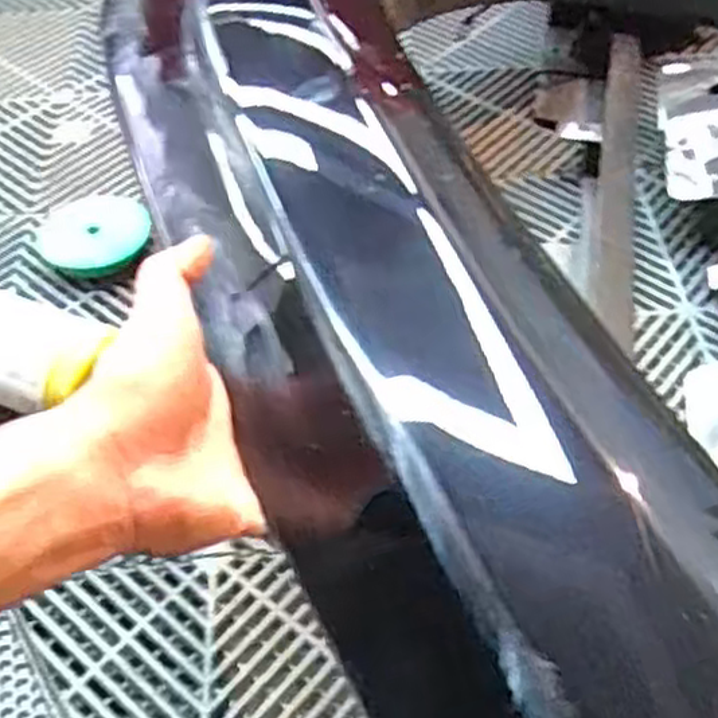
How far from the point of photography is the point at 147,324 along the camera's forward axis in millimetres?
379

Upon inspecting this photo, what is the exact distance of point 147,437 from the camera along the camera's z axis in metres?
0.356

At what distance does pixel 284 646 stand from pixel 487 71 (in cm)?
68.8

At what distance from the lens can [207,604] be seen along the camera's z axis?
0.649 m

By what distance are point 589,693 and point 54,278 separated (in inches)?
25.63

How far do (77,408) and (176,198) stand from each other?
0.173m

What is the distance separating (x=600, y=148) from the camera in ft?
2.879

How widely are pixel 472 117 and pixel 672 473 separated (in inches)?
27.96

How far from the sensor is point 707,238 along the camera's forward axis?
826 millimetres

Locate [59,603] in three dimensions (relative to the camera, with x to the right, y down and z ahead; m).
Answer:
(-0.196, 0.159, 0.652)

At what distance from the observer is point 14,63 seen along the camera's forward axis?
3.572 feet

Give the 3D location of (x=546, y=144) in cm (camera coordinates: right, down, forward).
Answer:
(19.1, -21.8, 94.0)

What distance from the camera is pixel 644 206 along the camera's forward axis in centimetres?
85.7

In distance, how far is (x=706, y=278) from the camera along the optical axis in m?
0.813

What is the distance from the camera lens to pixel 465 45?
1.025m

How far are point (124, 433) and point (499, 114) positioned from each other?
0.731 metres

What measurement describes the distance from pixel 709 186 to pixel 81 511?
68.3 centimetres

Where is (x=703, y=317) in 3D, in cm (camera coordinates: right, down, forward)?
(29.3, -3.6, 79.0)
